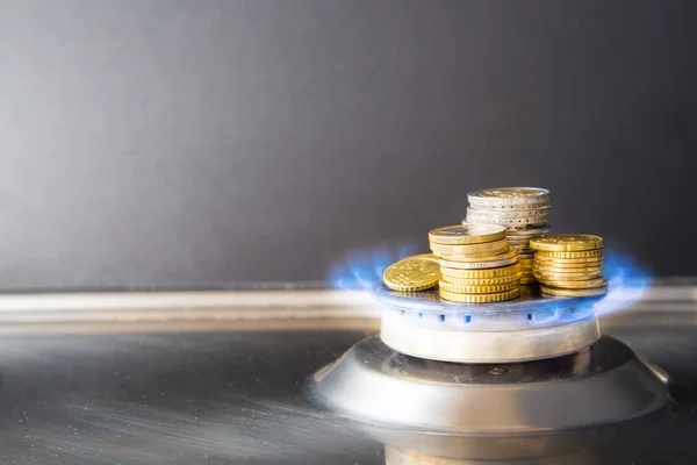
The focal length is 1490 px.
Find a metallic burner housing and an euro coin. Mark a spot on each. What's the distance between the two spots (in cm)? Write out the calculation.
Metallic burner housing: pixel (491, 390), depth ≈ 42.1 cm
Euro coin: pixel (514, 227), depth ≈ 46.2 cm
Difference in the image plane ≈ 4.7 cm
Depth difference = 46.2 - 42.1 = 4.1 cm
Total distance = sqrt(difference in the image plane^2 + depth difference^2) = sqrt(4.7^2 + 4.1^2) = 6.2 cm
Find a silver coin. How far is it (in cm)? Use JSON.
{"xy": [509, 213], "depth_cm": 46.1}
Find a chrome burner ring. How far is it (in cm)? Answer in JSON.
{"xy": [487, 326], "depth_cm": 43.0}
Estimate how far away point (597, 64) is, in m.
0.583
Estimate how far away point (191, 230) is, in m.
0.616
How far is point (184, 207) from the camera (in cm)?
61.3
